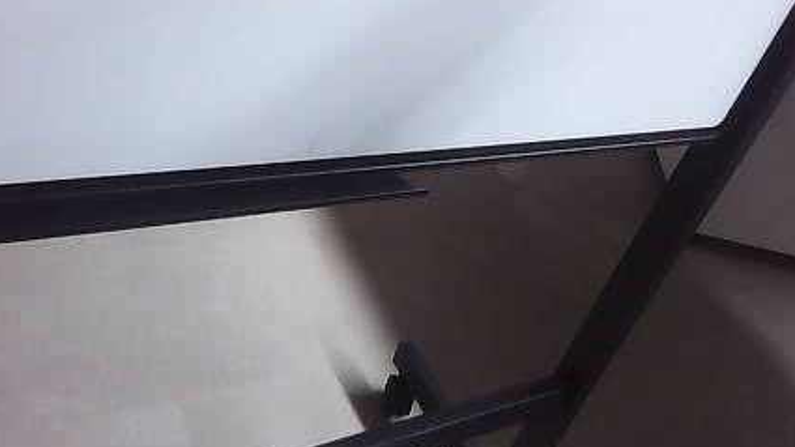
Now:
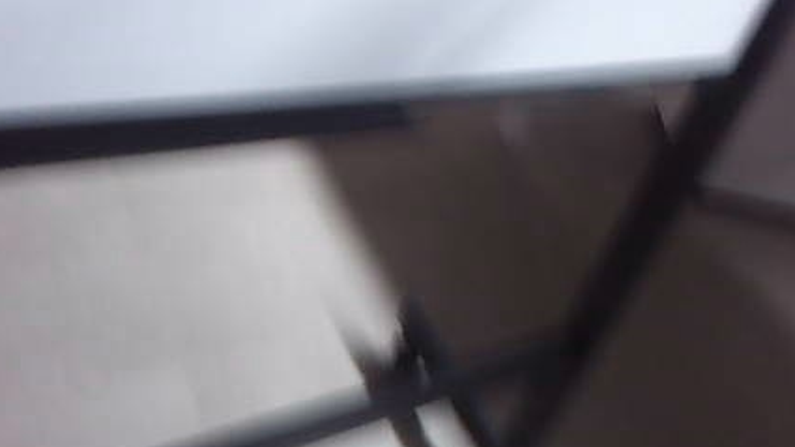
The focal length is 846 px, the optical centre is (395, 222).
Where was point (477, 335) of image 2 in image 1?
[474, 378]
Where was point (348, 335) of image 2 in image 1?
[346, 378]
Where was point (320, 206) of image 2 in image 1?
[321, 245]
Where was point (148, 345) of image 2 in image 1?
[146, 383]
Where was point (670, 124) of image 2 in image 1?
[669, 171]
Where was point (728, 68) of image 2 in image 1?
[722, 133]
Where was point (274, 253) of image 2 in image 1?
[273, 292]
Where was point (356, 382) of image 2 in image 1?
[352, 424]
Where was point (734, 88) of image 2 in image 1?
[728, 153]
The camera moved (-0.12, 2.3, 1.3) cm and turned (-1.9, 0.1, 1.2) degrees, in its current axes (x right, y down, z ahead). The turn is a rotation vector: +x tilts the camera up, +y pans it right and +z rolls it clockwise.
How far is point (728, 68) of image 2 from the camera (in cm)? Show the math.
Same point in image 1: (722, 133)
Lens distortion: small
Corrected for the turn = (722, 133) rotated by (1.9, -0.1, -1.2) degrees = (719, 98)
Shift in y = 98 - 68 = 30 px
Pixels from centre = 98 - 222 = -124 px
Depth = (focal length × move down - pixels from centre × move ahead) / shift = (846 × 2.3 - (-124) × 1.3) / 30 = (1945.8 - (-161.2)) / 30 = 2107 / 30 = 70.2 cm
